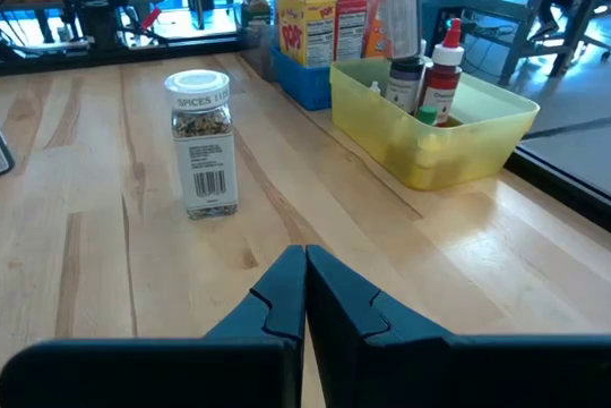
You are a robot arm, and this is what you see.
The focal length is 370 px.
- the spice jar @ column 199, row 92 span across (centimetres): 4.1
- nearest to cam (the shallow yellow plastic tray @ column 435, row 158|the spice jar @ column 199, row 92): spice jar
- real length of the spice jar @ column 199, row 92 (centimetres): 11.0
